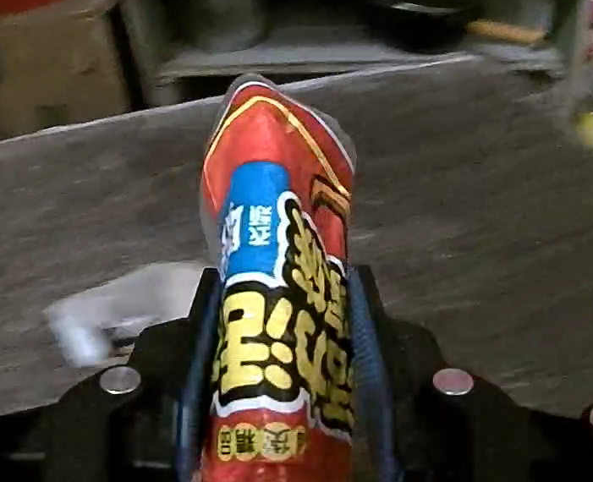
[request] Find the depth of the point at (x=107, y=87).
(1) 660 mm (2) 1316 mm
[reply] (1) 660 mm
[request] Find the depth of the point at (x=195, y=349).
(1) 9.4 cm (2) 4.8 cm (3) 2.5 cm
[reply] (1) 9.4 cm
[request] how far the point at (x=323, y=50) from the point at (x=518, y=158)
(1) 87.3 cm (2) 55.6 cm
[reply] (2) 55.6 cm
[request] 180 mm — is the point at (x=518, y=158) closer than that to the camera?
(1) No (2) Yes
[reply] (1) No
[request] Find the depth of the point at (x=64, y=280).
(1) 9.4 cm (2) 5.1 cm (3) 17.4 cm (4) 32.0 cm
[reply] (4) 32.0 cm
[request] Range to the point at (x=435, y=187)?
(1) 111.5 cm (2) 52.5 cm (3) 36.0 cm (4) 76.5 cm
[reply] (3) 36.0 cm
